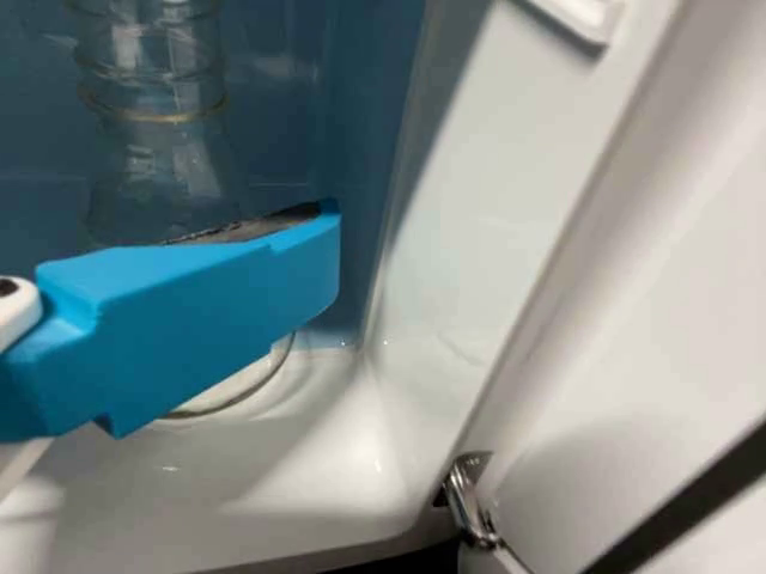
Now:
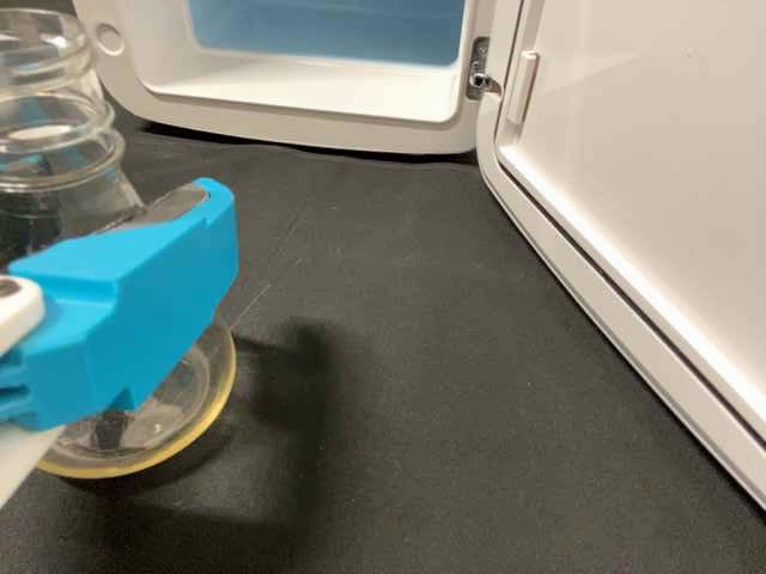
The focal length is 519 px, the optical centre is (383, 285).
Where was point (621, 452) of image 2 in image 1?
out of view
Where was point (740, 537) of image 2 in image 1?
out of view
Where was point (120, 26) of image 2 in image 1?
out of view
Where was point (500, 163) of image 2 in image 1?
out of view
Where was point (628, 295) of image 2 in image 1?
out of view
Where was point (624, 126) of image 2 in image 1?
out of view
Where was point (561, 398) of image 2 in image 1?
out of view
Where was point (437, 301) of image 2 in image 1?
out of view
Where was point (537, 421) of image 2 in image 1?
out of view
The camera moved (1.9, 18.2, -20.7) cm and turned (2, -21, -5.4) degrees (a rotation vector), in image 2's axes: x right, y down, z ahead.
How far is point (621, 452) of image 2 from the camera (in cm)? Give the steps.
Same point in image 1: out of view, so can't triangulate
Depth ~ 19.3 cm
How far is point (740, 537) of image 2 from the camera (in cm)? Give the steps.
Same point in image 1: out of view, so can't triangulate
Depth ~ 17.0 cm
